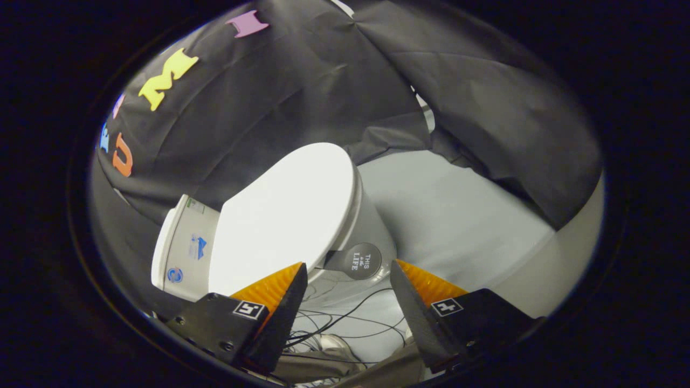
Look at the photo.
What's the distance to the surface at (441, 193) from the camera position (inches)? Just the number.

21.2

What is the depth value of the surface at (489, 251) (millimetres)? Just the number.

340

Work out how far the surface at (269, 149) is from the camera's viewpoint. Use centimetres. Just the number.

83.1

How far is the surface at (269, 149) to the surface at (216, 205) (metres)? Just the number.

0.634

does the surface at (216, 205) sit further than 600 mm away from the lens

yes

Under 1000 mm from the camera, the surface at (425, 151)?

yes

